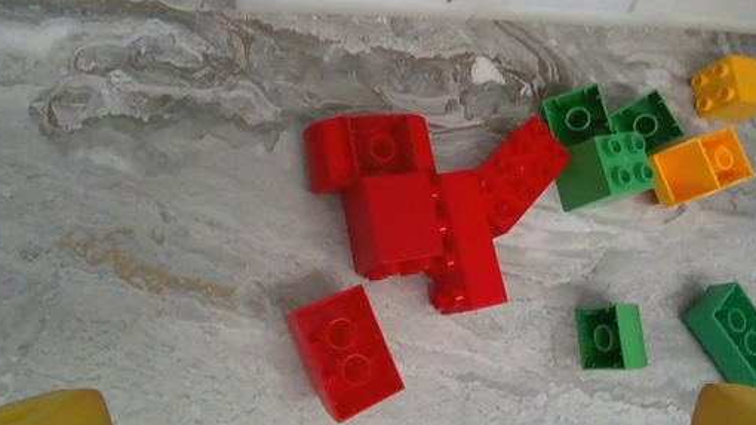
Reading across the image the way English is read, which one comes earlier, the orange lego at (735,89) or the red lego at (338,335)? The red lego.
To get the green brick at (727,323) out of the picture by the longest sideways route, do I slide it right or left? Left.
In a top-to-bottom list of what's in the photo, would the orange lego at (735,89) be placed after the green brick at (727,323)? No.
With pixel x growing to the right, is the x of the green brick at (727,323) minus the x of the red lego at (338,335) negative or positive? Positive.
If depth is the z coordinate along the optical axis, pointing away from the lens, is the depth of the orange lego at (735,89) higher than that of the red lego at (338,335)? Yes.
